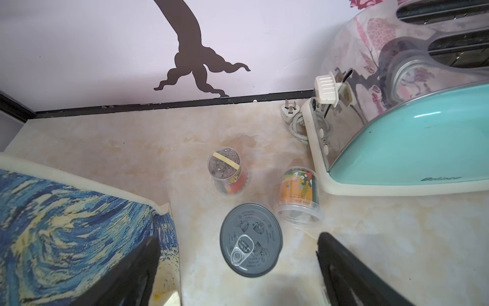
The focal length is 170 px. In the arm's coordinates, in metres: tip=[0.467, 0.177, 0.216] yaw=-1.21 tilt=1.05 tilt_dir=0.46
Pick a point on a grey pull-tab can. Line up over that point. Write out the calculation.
Grey pull-tab can: at (251, 239)
Going straight down, the gripper lands at: (258, 258)
Gap right in the picture ≈ -0.007 m
Gap up in the picture ≈ 0.019 m
Picture right, in the arm's axes = (cos(yaw), sin(yaw)) = (cos(-1.21), sin(-1.21)) = (0.353, -0.936)
Picture up, in the arm's axes = (-sin(yaw), cos(yaw)) = (0.936, 0.353)
Move = gap right * picture right + gap up * picture up = -0.007 * (0.353, -0.936) + 0.019 * (0.936, 0.353) = (0.015, 0.013) m
Target = tip + move = (0.467, 0.177) + (0.015, 0.013) = (0.482, 0.190) m
Distance to move = sqrt(0.015^2 + 0.013^2) = 0.01985 m
Lined up already (within 0.02 m)? 0.01985 < 0.02, so yes
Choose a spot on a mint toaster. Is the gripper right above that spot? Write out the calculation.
Mint toaster: at (410, 148)
Going straight down, the gripper lands at: (258, 258)
Gap right in the picture ≈ 0.169 m
Gap up in the picture ≈ 0.092 m
Picture right, in the arm's axes = (cos(yaw), sin(yaw)) = (cos(-1.21), sin(-1.21)) = (0.353, -0.936)
Picture up, in the arm's axes = (-sin(yaw), cos(yaw)) = (0.936, 0.353)
Move = gap right * picture right + gap up * picture up = 0.169 * (0.353, -0.936) + 0.092 * (0.936, 0.353) = (0.146, -0.126) m
Target = tip + move = (0.467, 0.177) + (0.146, -0.126) = (0.613, 0.051) m
Distance to move = sqrt(0.146^2 + (-0.126)^2) = 0.193 m
Lined up (within 0.02 m)? 0.193 >= 0.02, so no
